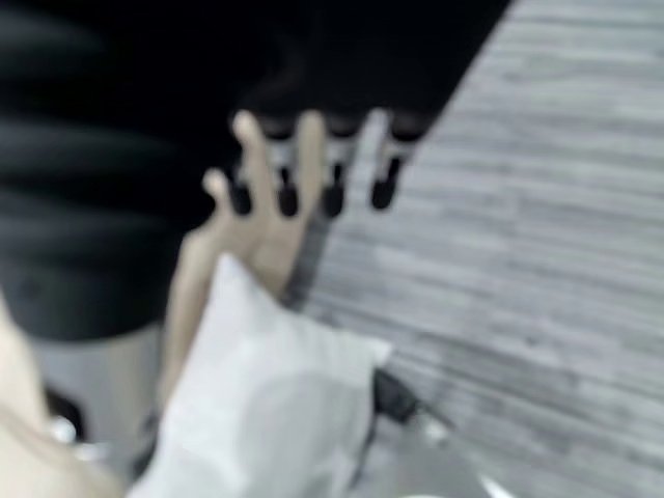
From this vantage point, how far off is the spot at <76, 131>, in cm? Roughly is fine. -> about 6 centimeters
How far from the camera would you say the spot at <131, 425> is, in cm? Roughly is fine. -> about 12 centimeters
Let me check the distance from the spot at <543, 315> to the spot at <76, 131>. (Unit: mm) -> about 649 millimeters
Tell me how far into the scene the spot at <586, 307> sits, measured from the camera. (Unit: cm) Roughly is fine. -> about 53 centimeters
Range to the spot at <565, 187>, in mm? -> about 574 millimeters
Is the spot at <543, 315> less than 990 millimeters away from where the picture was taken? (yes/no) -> yes
